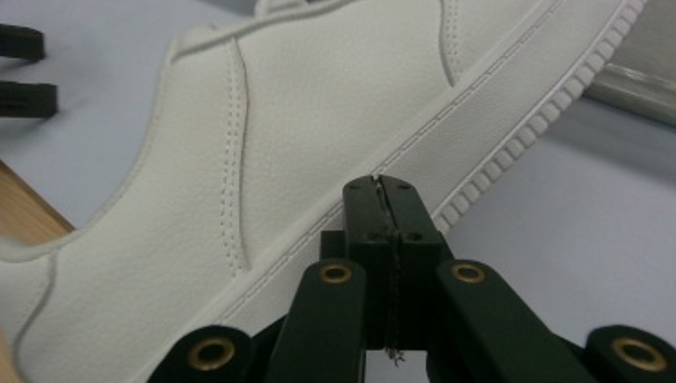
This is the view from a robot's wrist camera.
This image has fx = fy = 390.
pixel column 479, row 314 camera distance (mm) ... 61
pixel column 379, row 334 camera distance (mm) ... 83
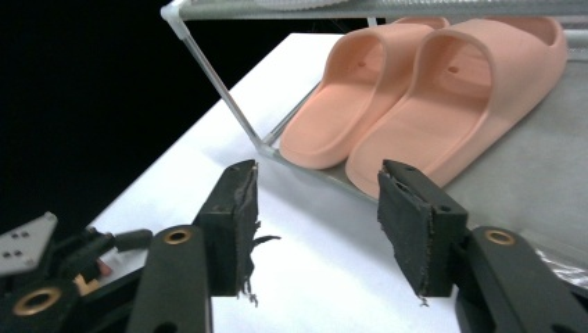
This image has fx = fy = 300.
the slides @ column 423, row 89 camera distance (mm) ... 300
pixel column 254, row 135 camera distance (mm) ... 369
